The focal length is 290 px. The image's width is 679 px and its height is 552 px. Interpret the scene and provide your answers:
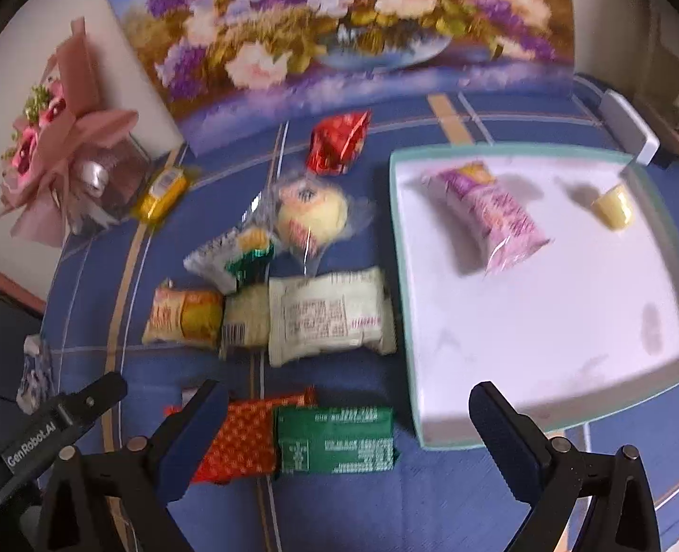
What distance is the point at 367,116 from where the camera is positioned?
0.828 feet

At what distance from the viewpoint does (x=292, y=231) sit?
0.210 m

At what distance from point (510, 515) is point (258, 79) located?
50.6 centimetres

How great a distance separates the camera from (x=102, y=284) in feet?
1.103

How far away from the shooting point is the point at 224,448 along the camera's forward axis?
0.162m

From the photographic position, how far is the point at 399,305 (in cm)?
20.8

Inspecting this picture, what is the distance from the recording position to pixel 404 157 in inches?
9.31

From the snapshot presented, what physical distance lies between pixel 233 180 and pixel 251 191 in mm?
45

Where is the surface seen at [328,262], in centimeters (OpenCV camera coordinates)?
(-0.9, -1.1, 23.9)

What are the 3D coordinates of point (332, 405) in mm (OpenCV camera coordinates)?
(-5, 90, 187)

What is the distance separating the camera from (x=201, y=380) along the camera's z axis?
221 millimetres

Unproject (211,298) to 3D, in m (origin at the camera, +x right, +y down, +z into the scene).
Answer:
(-0.105, 0.018, 0.223)

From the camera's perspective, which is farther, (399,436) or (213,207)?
(213,207)

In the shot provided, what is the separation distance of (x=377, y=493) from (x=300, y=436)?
6.9 centimetres

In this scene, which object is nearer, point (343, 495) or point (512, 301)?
point (343, 495)

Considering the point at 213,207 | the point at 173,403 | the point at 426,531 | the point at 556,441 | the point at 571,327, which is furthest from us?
the point at 213,207

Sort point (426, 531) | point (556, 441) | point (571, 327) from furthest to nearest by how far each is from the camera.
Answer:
point (571, 327)
point (426, 531)
point (556, 441)

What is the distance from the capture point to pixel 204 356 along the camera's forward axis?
0.761 feet

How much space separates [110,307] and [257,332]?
27.5cm

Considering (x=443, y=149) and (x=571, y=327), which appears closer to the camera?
(x=571, y=327)

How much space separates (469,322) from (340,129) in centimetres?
19.8

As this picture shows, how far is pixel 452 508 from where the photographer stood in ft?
0.435

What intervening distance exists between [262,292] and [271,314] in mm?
22
